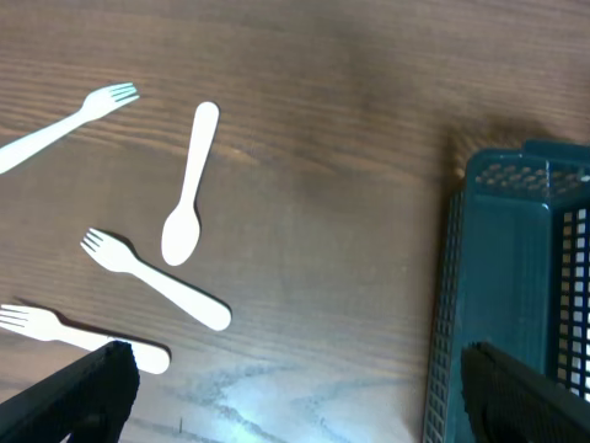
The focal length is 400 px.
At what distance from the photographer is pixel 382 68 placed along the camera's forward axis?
402 mm

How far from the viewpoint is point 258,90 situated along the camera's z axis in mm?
399

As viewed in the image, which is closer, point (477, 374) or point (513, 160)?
point (477, 374)

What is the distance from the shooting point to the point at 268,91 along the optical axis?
0.399 m

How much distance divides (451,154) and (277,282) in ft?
0.686

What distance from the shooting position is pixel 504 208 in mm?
378

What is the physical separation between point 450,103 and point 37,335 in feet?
1.484

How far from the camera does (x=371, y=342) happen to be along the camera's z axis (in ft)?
1.193

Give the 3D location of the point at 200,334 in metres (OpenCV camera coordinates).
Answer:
(-0.086, 0.103, 0.365)

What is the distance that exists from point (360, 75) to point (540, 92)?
180 mm

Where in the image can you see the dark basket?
[511,283]

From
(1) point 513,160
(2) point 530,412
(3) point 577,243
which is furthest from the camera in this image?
(3) point 577,243

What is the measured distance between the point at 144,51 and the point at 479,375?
42.8cm

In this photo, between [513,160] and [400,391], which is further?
[400,391]

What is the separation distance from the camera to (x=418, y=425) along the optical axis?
35.4 cm

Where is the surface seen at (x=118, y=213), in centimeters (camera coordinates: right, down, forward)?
(-16.9, -0.8, 38.1)

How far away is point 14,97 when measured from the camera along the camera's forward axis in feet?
1.310

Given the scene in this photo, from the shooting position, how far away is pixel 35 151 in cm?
39.0
